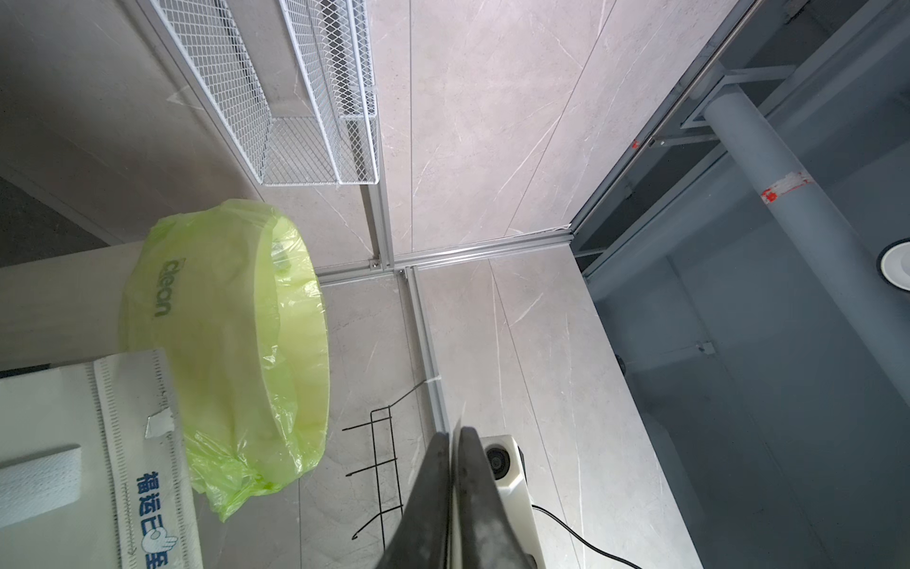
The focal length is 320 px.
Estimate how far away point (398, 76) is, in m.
0.410
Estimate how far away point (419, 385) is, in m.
0.725
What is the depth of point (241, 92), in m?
0.329
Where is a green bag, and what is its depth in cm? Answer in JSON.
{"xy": [222, 295], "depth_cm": 25.3}
